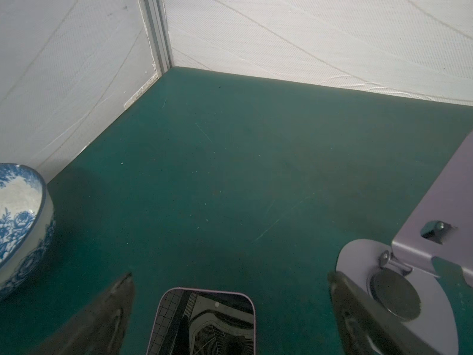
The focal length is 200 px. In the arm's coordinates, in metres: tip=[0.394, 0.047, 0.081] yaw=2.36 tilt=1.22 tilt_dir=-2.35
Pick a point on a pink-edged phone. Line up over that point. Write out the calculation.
Pink-edged phone: pixel (205, 321)
Going straight down, the gripper lands at: (231, 315)
Offset right in the image ~ -0.019 m
Offset up in the image ~ -0.003 m
Image right, in the arm's axes = (cos(yaw), sin(yaw)) = (cos(2.36), sin(2.36)) = (-0.710, 0.704)
Image up, in the arm's axes = (-sin(yaw), cos(yaw)) = (-0.704, -0.710)
Move = offset right * image right + offset up * image up = -0.019 * (-0.710, 0.704) + (-0.003) * (-0.704, -0.710) = (0.016, -0.011) m
New position = tip + move = (0.394, 0.047) + (0.016, -0.011) = (0.410, 0.036) m
Distance to move = sqrt(0.016**2 + (-0.011)**2) = 0.019 m
Lined up before the move (within 0.02 m)? 0.019 < 0.02, so yes
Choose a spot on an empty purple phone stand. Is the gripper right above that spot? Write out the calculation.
Empty purple phone stand: pixel (457, 216)
Going straight down, the gripper lands at: (231, 315)
Offset right in the image ~ 0.123 m
Offset up in the image ~ 0.029 m
Image right, in the arm's axes = (cos(yaw), sin(yaw)) = (cos(2.36), sin(2.36)) = (-0.710, 0.704)
Image up, in the arm's axes = (-sin(yaw), cos(yaw)) = (-0.704, -0.710)
Move = offset right * image right + offset up * image up = 0.123 * (-0.710, 0.704) + 0.029 * (-0.704, -0.710) = (-0.108, 0.066) m
New position = tip + move = (0.394, 0.047) + (-0.108, 0.066) = (0.286, 0.113) m
Distance to move = sqrt((-0.108)**2 + 0.066**2) = 0.127 m
Lined up (within 0.02 m)? 0.127 >= 0.02, so no
